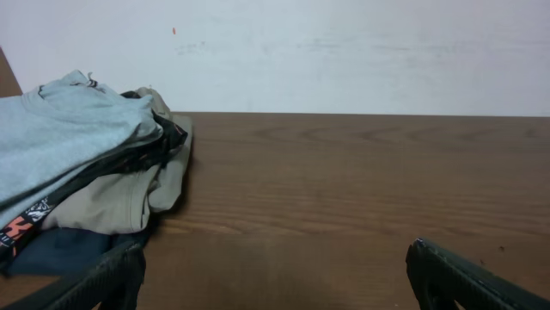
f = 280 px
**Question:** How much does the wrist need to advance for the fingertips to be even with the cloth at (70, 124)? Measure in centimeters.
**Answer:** 19.6 cm ahead.

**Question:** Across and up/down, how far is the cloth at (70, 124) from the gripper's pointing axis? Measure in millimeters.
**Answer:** Move 211 mm left and 24 mm down.

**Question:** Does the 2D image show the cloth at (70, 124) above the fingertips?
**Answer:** Yes.

